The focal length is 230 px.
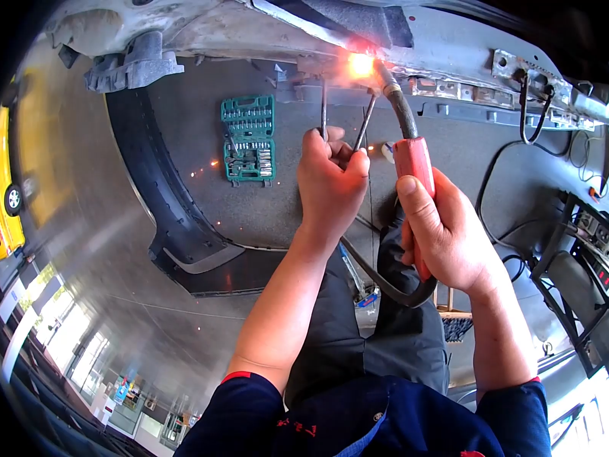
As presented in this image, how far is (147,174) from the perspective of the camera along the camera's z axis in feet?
3.300

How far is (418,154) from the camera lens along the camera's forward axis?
0.178 metres

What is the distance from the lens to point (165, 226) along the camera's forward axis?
1.022m

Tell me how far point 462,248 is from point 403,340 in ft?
1.320

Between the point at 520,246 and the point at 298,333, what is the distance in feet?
4.654

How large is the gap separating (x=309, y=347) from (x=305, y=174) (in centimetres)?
41.6

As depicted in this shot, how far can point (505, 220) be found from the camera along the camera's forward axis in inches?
35.70

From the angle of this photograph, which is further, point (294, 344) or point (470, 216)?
point (294, 344)

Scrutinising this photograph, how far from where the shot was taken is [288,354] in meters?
0.293

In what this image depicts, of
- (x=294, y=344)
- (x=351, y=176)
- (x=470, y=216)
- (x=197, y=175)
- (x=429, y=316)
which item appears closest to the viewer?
(x=470, y=216)

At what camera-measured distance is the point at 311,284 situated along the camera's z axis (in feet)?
0.958

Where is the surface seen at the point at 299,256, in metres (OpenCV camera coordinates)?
(-0.006, 0.034, 0.279)

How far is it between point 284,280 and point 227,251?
1098 mm

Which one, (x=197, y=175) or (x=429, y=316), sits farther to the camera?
(x=197, y=175)

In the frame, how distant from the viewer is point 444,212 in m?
0.175

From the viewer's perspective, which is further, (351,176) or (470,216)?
(351,176)

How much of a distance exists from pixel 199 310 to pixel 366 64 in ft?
6.161

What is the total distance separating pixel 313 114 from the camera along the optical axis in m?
0.898

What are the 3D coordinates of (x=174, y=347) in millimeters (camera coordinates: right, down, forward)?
(-1488, 1277, 2038)

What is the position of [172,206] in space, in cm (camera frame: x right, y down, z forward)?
(-71.0, -12.1, 110.3)

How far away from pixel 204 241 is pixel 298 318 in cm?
100.2

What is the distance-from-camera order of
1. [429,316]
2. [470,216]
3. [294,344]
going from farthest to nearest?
[429,316], [294,344], [470,216]

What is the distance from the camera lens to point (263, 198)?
1115 mm
